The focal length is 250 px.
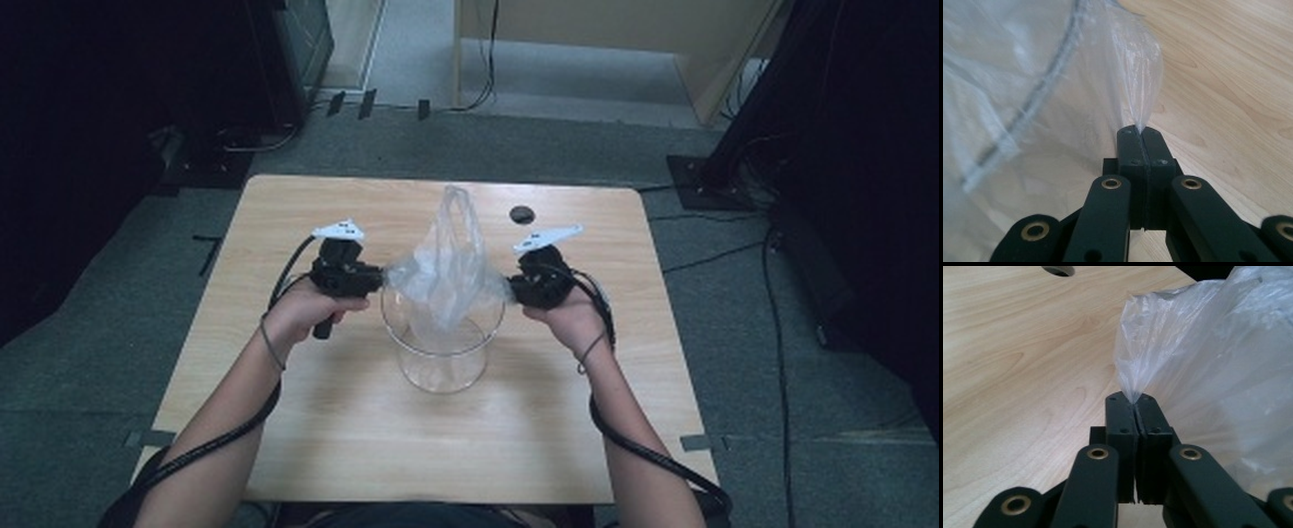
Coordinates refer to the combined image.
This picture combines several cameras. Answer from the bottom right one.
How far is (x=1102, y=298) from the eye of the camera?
1.109 feet

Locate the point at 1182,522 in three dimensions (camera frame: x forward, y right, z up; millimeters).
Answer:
(71, 18, -35)

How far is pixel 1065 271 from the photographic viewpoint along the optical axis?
347 millimetres

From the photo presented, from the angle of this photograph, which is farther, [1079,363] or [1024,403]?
[1079,363]

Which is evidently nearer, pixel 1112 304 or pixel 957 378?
pixel 957 378

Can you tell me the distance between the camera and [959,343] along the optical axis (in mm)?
211

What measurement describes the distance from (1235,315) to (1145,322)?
6.8 cm

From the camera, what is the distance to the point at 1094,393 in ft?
0.771

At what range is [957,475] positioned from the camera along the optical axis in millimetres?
154

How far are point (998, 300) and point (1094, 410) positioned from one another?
0.160 metres

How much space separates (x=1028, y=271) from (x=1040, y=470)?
25.7cm

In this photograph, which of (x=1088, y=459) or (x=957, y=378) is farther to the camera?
(x=957, y=378)

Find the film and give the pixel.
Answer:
(1232,357)

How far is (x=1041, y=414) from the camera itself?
0.202 metres

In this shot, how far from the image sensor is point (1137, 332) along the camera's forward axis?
6.14 inches

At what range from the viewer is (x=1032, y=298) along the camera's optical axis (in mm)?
285

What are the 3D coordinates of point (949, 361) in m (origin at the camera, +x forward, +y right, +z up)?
(0.198, -0.137, 0.029)

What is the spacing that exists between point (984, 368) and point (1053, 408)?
0.219 feet
